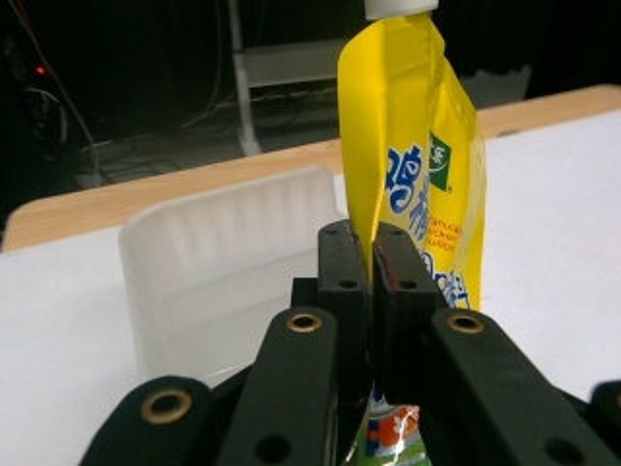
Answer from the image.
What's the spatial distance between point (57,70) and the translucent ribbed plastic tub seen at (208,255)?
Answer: 1.673 m.
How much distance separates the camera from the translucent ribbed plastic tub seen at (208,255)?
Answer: 0.259 m.
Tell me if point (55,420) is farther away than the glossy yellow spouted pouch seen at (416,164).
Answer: Yes.
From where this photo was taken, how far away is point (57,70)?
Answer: 1.553 m.
